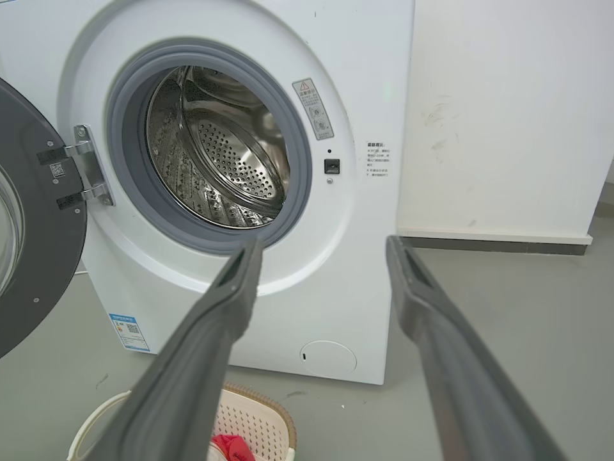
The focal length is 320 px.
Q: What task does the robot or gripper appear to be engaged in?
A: It appears to be doing laundry, probably loading or unloading the machine.
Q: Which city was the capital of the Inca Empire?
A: The capital of the Inca Empire was Cusco, in present-day Peru.
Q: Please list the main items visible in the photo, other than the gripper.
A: Washing machine, basket, red item, wall, floor
Q: Distance from camera: which is greater, pixel x=242, y=285 or the machine at pixel x=322, y=294?
A: the machine at pixel x=322, y=294
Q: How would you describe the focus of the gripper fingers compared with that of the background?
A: The gripper fingers are blurred, whereas the background is reasonably sharp.
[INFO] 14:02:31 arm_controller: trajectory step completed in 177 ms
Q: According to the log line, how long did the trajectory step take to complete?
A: 177 ms
